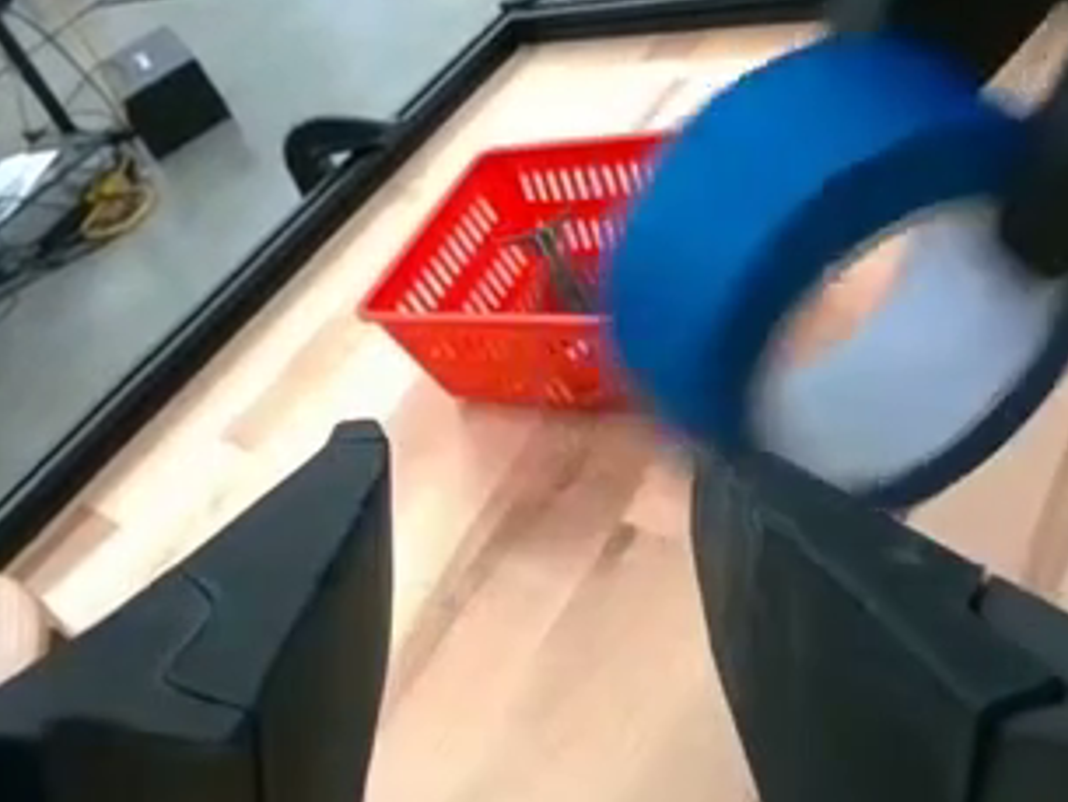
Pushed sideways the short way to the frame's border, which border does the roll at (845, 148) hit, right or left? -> right
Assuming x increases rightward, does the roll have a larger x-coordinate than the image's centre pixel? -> yes
